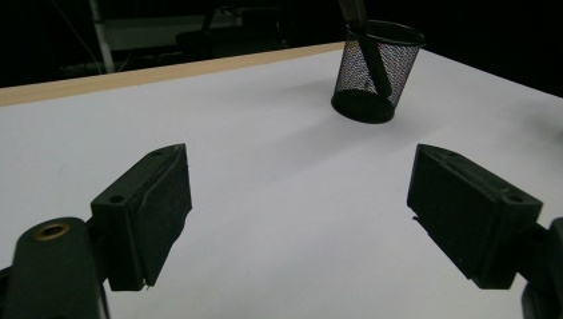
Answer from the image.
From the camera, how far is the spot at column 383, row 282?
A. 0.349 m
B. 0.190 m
B
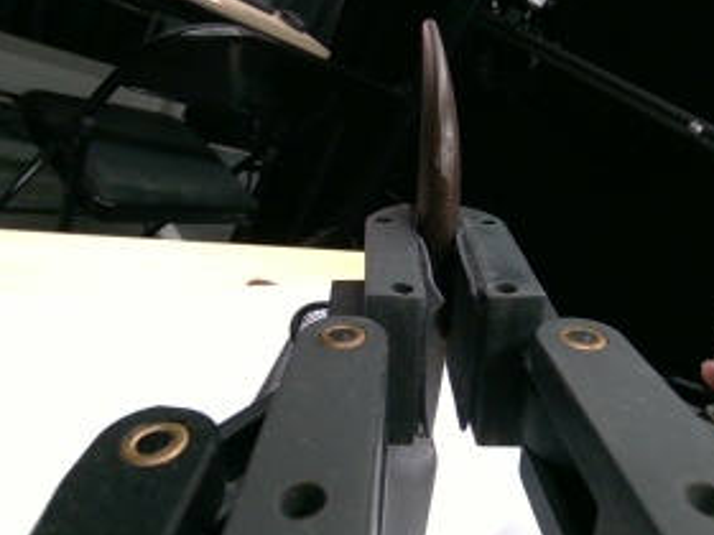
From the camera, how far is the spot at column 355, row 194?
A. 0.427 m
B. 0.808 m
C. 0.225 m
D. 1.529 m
D
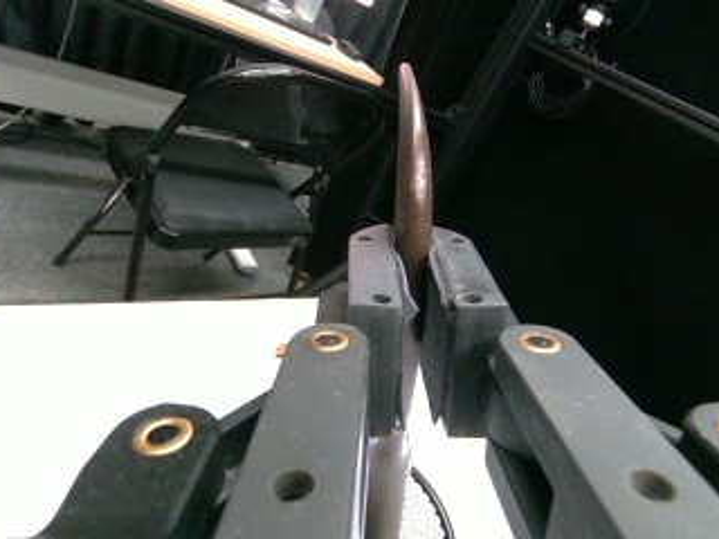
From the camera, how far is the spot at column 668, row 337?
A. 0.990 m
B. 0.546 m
A
